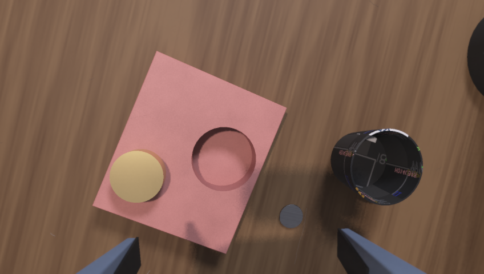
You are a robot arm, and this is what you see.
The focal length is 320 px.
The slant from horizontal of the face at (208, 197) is 0 degrees.
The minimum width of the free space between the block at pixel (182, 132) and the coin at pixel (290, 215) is 3 centimetres.
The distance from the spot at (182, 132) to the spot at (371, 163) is 16 centimetres.
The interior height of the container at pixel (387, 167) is 4 centimetres.
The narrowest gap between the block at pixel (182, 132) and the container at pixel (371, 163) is 5 centimetres.
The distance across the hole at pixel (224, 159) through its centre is 5 centimetres.
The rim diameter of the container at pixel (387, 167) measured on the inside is 5 centimetres.
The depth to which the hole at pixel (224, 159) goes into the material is 2 centimetres.
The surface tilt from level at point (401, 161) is 85 degrees.
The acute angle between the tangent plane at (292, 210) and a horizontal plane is 0 degrees.
